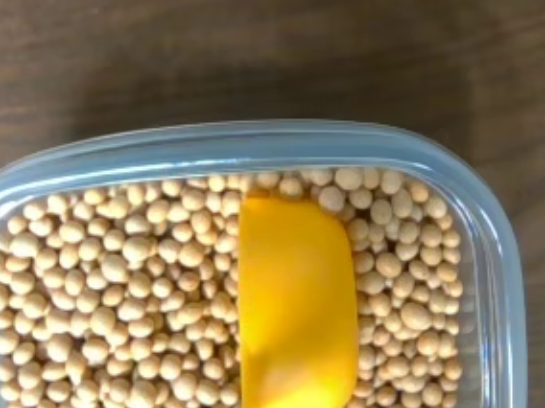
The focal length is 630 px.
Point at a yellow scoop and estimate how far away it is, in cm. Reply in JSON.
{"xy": [296, 269], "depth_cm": 16.6}
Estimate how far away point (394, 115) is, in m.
0.228
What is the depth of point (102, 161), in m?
0.165
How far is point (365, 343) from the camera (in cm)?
18.6
